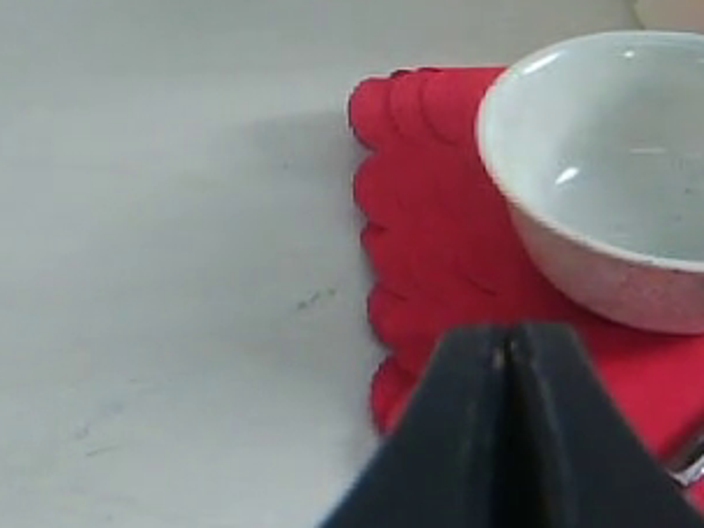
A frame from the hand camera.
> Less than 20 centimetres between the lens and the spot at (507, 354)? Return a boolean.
True
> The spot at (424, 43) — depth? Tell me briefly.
Close to 49.5 centimetres.
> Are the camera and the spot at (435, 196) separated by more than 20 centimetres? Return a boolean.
True
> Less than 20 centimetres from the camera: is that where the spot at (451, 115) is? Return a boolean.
False
